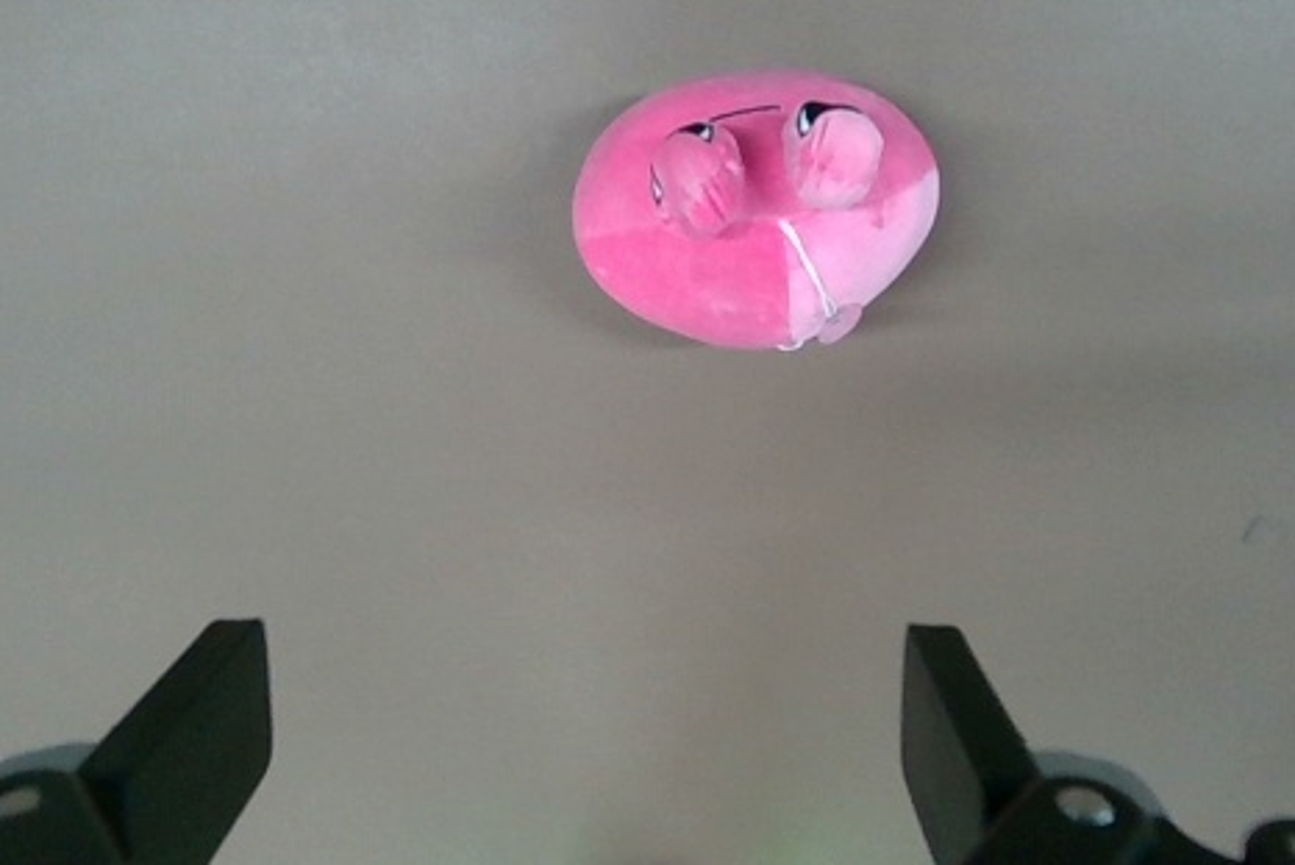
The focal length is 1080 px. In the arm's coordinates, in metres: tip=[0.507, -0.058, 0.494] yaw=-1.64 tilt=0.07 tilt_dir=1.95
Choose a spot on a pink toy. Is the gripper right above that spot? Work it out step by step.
Pink toy: pixel (746, 207)
Going straight down, the gripper lands at: (683, 311)
Error right in the image ≈ 0.032 m
Error up in the image ≈ 0.055 m
Image right, in the arm's axes = (cos(yaw), sin(yaw)) = (cos(-1.64), sin(-1.64)) = (-0.069, -0.998)
Image up, in the arm's axes = (-sin(yaw), cos(yaw)) = (0.998, -0.069)
Move = error right × image right + error up × image up = 0.032 × (-0.069, -0.998) + 0.055 × (0.998, -0.069) = (0.053, -0.036) m
Target = tip + move = (0.507, -0.058) + (0.053, -0.036) = (0.560, -0.094) m
Length of the move = √(0.053² + (-0.036)²) = 0.064 m
Lined up (within 0.02 m)? 0.064 ≥ 0.02, so no
